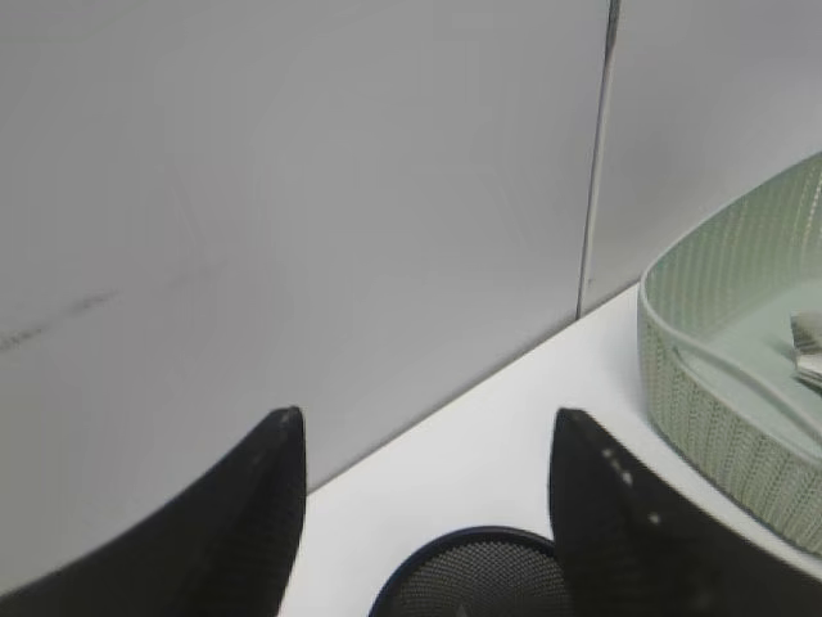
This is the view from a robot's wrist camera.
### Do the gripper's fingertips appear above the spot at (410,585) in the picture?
yes

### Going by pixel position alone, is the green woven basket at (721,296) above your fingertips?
yes

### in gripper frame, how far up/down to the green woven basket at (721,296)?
66 millimetres down

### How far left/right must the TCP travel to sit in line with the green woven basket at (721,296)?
181 millimetres to the right

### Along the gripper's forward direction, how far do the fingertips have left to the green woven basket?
256 millimetres

